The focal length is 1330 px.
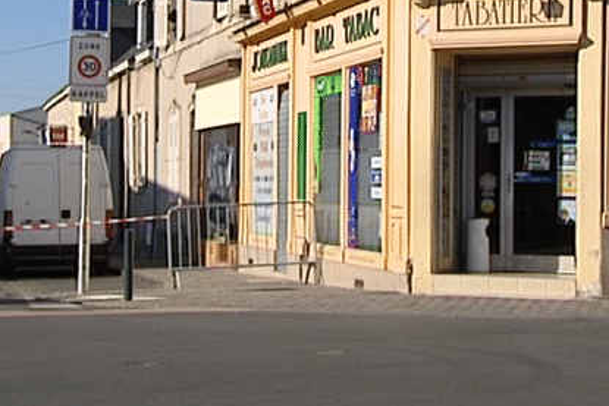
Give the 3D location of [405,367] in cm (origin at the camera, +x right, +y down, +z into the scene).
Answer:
(79, 128, 1041)

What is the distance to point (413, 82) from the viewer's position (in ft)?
56.0

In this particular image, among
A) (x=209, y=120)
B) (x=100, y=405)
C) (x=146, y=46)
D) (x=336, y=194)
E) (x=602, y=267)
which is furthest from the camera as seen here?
(x=146, y=46)

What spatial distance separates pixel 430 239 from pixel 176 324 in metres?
4.58

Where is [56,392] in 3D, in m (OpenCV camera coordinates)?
(-1.72, 1.31, 9.20)

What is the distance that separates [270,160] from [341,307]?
24.4ft

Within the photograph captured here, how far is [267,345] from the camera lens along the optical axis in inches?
460

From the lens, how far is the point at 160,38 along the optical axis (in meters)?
32.5

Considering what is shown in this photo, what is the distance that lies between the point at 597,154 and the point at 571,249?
157 cm

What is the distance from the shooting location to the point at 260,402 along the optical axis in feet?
28.9

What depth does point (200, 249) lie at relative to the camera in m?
21.7

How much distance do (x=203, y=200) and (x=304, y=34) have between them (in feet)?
25.9

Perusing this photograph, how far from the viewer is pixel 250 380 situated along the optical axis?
9674 mm

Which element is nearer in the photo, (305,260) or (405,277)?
(405,277)

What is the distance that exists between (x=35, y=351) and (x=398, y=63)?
7.71 metres

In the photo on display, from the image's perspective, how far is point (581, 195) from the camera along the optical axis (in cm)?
1619

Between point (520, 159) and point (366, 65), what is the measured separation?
8.75ft

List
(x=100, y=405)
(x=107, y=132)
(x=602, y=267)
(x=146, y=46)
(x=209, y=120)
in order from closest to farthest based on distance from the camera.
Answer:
(x=100, y=405)
(x=602, y=267)
(x=209, y=120)
(x=146, y=46)
(x=107, y=132)

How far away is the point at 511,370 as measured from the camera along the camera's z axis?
403 inches

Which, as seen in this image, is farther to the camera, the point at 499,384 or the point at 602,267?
the point at 602,267

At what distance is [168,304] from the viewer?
16.4 metres

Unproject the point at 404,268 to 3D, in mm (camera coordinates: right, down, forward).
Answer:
(1284, 849, 17127)

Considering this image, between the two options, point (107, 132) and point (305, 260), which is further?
point (107, 132)
